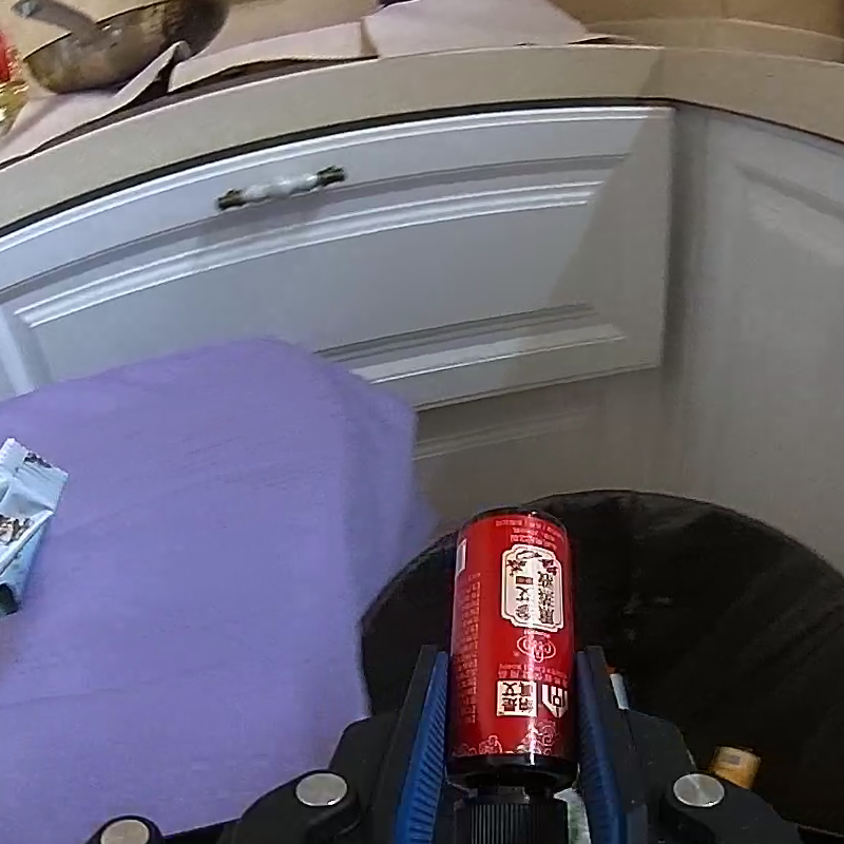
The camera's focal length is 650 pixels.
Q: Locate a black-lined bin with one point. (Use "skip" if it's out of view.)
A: [809, 629]
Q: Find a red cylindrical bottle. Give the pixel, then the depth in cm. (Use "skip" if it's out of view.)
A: [514, 639], 11.3cm
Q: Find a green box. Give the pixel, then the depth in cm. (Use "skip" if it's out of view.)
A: skip
